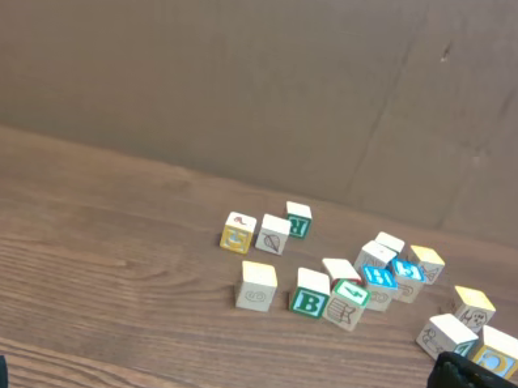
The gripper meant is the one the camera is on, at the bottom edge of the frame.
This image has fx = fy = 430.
Figure out whether the white cube seen at column 448, row 336 lies left or right of the hand. Answer in JSON.
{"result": "right"}
How far forward, along the gripper's axis, is the white cube seen at column 448, row 336 from the tips of the jaws, in inches? Answer in JSON.
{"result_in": 8.3}
